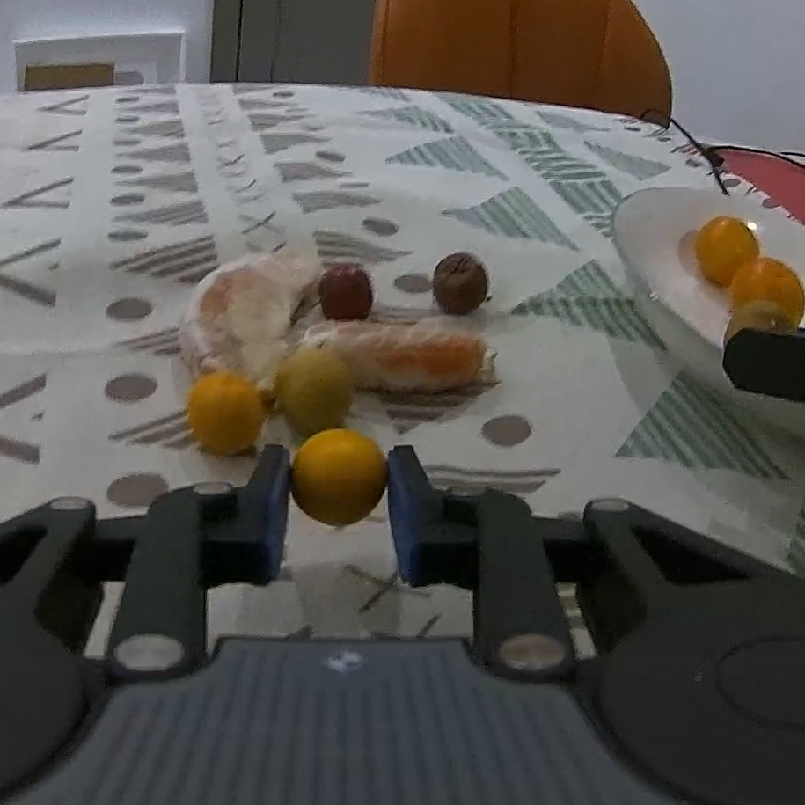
[request] Would cropping away the right half of the photo leave the small orange seen at (766, 280) in it?
[reply] no
[request] In this photo, which edge of the small orange seen at (766, 280) faces toward the brown fruit seen at (458, 280): left or right?
[reply] left
